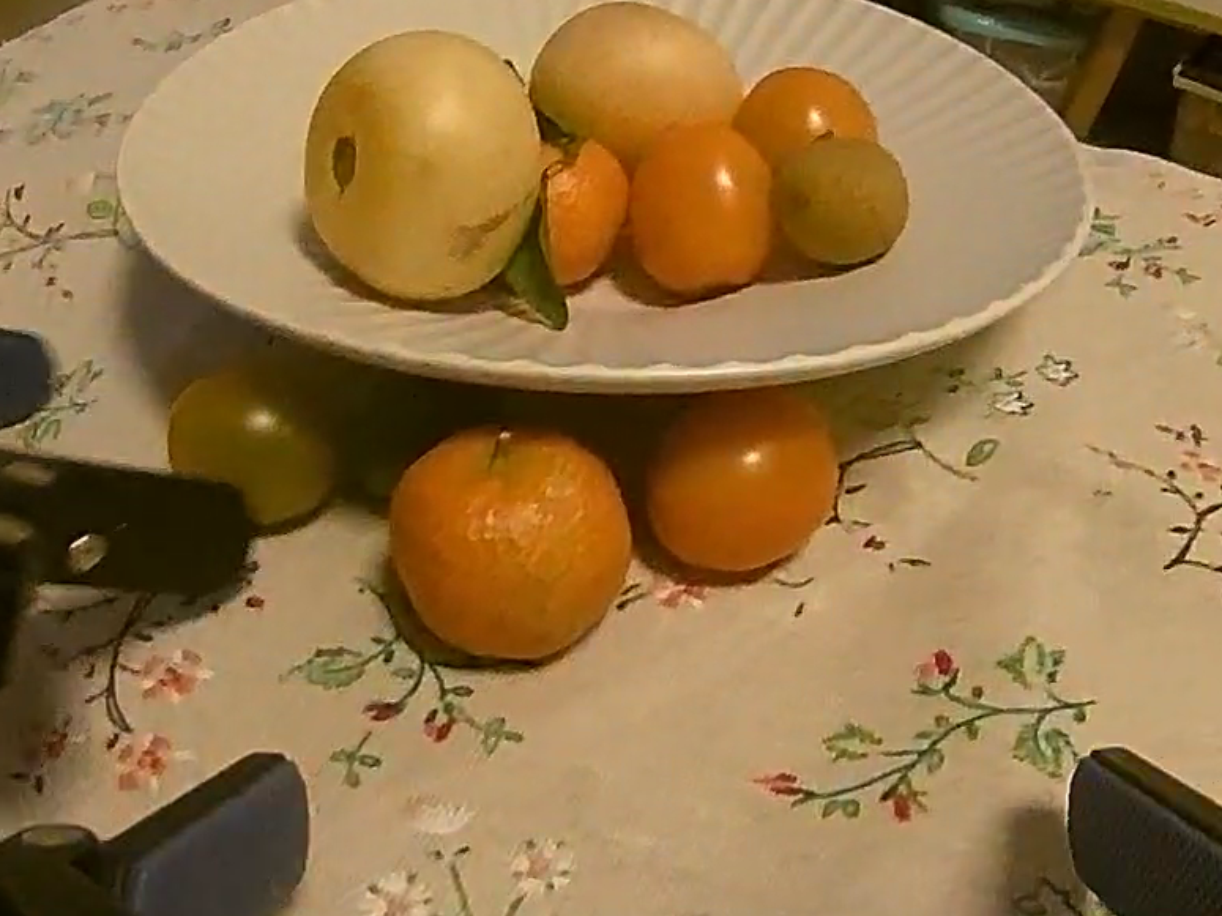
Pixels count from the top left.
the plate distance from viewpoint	23.9 cm
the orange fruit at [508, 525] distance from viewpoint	17.1 cm
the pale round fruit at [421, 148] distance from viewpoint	19.5 cm
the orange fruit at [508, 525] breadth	3.7 cm
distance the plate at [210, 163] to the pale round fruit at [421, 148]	7.5 cm
